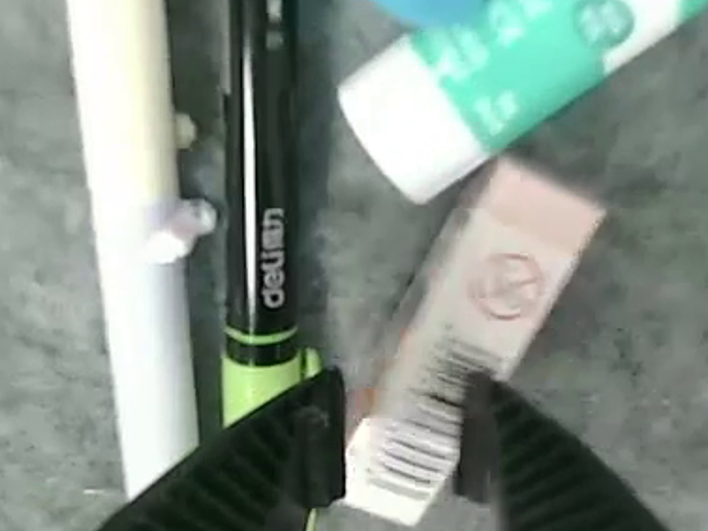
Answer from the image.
- how far is it the small eraser @ (485, 297) to the spot at (141, 470)
- Roughly 2.6 inches
- how far is it the white pen @ (123, 156) to the marker @ (260, 194)
- Roughly 0.8 inches
- how far is it the spot at (526, 218) to the spot at (130, 516)
- Roughly 2.5 inches
- how far is it the spot at (235, 486) to the spot at (551, 336)
- Roughly 2.3 inches
- how far is it the spot at (558, 385) to the spot at (622, 134)
- Roughly 1.7 inches
- Along the viewing direction, how far away is the marker @ (260, 194)?
- Roughly 5.0 inches
